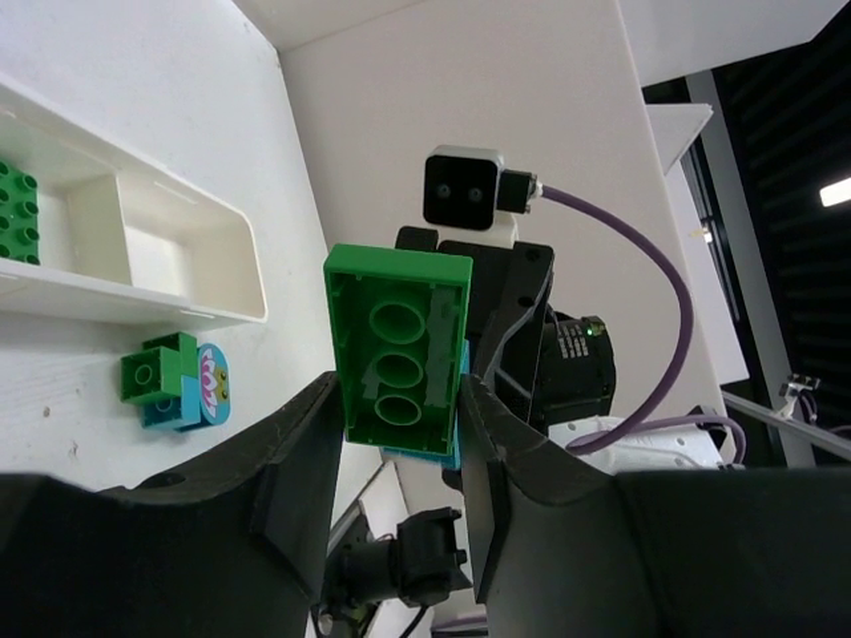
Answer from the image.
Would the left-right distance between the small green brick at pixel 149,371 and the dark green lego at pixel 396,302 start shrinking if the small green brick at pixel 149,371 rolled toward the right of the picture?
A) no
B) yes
B
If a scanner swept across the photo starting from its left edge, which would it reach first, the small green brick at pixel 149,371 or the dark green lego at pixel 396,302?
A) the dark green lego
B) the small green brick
B
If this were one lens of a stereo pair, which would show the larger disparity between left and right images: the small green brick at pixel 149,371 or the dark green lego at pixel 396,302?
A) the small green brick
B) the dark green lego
B
